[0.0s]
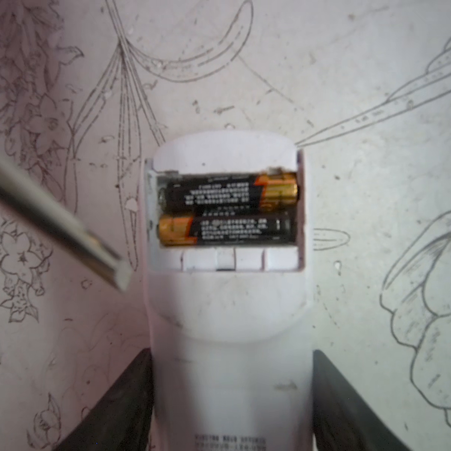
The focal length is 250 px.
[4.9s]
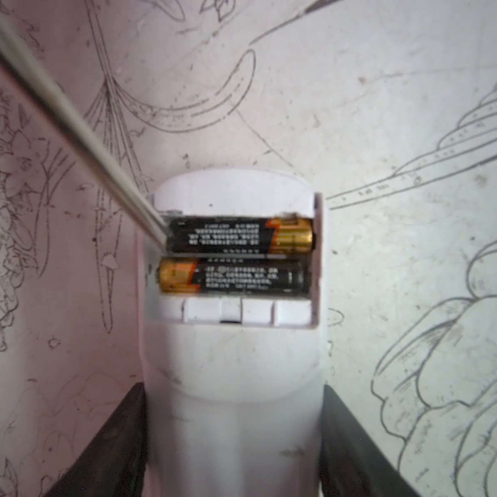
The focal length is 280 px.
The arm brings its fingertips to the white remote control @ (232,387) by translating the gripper 0.001 meters to the right, 0.016 meters up and 0.007 meters back.
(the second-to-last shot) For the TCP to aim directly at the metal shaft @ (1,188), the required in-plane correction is 0.096 meters to the left and 0.051 meters up.
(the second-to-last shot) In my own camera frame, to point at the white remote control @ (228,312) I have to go up.
